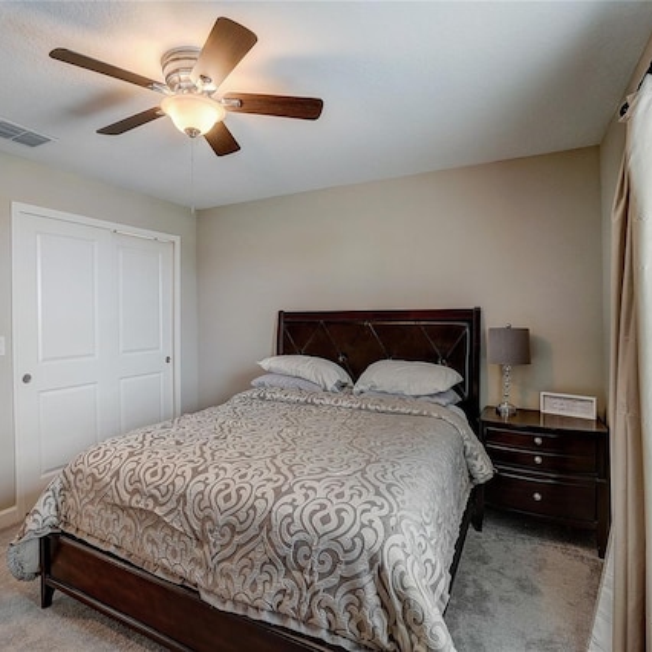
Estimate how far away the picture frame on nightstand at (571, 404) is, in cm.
275.2
